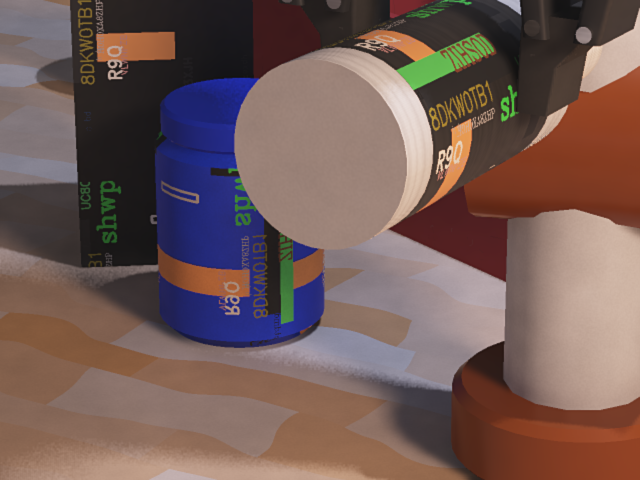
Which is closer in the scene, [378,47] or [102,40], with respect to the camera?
[378,47]

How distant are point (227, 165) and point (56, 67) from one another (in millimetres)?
488

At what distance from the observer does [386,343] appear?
114.2 centimetres

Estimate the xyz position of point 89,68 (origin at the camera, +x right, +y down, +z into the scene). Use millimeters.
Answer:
(-117, -87, 1194)

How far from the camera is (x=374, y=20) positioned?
67.1 cm

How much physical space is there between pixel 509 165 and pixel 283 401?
0.631ft

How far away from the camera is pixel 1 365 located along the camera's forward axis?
44.07 inches

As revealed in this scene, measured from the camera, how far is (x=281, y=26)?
1.321m

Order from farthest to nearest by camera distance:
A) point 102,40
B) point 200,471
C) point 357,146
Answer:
point 102,40
point 200,471
point 357,146

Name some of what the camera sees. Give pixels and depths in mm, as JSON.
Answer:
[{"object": "jar", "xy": [223, 233], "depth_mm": 1110}]

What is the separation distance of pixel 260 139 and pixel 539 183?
0.361 m

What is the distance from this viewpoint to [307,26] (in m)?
1.301

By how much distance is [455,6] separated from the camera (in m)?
0.654

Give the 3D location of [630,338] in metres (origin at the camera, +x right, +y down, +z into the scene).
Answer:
(0.130, 0.041, 0.986)

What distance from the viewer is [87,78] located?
119.5cm

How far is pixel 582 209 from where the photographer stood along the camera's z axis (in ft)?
3.142

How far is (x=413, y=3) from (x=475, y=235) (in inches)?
11.36

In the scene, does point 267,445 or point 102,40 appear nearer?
point 267,445
